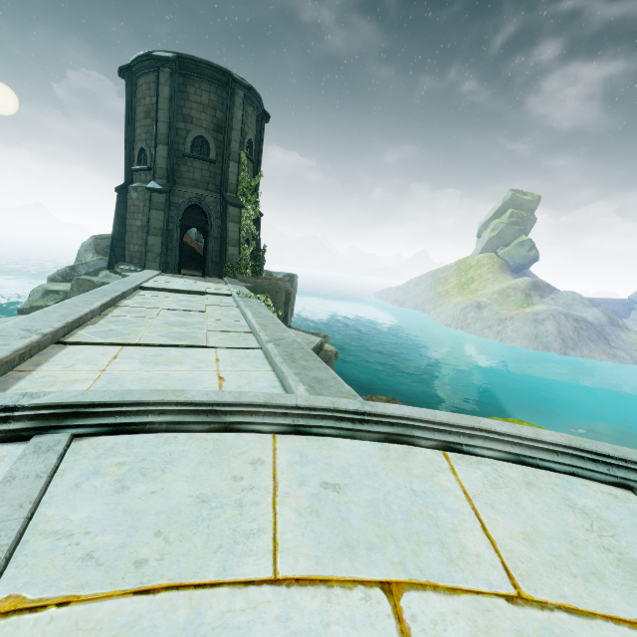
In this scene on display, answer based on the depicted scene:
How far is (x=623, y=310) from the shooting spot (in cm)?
5744

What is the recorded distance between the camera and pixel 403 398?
33.9m

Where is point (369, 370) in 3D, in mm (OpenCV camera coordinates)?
(6362, 6486, 39531)

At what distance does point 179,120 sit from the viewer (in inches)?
593

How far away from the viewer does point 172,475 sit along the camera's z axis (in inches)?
82.5

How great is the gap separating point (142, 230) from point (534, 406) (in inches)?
1365

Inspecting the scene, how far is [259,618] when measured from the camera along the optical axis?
4.38ft

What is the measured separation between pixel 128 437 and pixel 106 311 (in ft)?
17.3

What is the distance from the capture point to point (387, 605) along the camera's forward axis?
1.45 metres

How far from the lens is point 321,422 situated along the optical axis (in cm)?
288

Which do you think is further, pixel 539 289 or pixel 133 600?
pixel 539 289

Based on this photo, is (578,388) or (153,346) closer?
(153,346)

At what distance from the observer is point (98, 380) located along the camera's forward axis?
3506 mm

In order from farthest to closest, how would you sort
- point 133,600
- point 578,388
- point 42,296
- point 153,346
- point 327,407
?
point 578,388, point 42,296, point 153,346, point 327,407, point 133,600

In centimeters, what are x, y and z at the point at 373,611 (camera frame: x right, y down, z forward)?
(25, 130, 142)

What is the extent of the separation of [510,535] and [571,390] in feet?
120

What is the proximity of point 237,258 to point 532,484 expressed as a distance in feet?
52.6

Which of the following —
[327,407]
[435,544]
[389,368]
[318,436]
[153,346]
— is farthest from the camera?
[389,368]

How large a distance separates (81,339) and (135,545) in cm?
403

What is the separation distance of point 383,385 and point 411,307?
27.8 metres

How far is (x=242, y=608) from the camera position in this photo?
136cm

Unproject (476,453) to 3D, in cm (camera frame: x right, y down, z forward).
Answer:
(138, 118, 278)
